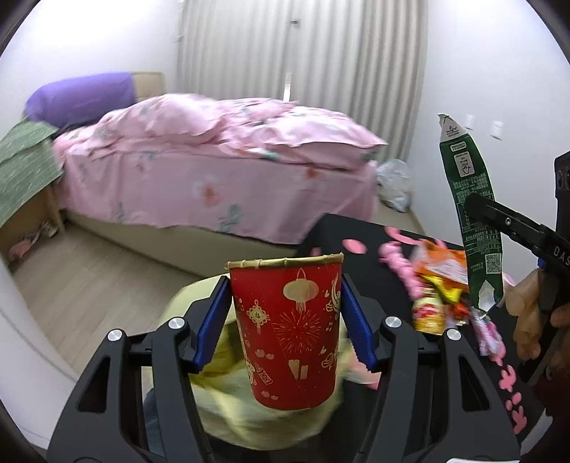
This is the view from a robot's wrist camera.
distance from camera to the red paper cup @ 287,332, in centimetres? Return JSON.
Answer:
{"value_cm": 9.1}
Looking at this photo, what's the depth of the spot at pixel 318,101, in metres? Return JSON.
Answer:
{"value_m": 1.974}
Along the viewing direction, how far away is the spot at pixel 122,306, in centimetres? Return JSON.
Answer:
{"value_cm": 71.0}
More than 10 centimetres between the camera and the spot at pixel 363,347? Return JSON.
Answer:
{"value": false}
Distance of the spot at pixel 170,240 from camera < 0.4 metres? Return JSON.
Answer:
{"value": false}
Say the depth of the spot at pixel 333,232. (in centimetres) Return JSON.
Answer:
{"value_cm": 43.8}
